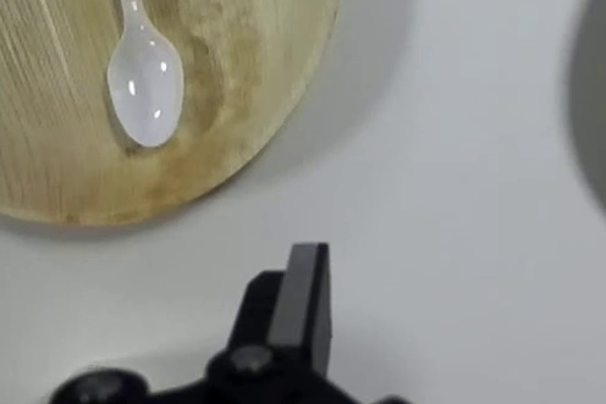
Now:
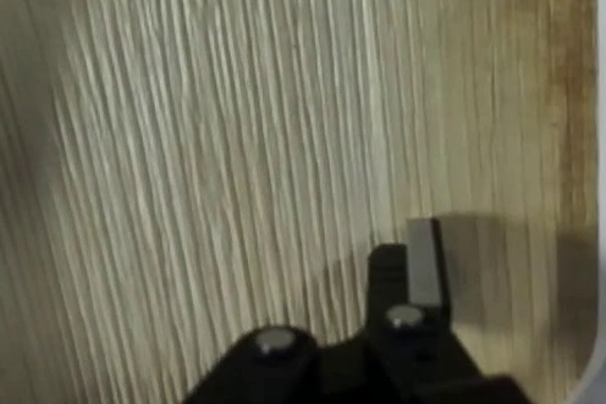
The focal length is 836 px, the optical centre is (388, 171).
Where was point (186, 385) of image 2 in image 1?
out of view
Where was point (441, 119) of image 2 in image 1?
out of view
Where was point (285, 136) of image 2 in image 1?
out of view
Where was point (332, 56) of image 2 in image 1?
out of view
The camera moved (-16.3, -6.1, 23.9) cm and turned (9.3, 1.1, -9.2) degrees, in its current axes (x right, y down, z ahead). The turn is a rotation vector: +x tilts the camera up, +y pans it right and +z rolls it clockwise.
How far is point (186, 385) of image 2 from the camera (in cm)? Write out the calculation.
Match in image 1: out of view, so can't triangulate
Depth by eye ≈ 17.0 cm
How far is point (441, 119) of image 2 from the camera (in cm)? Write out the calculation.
Match in image 1: out of view, so can't triangulate
Depth by eye ≈ 16.4 cm
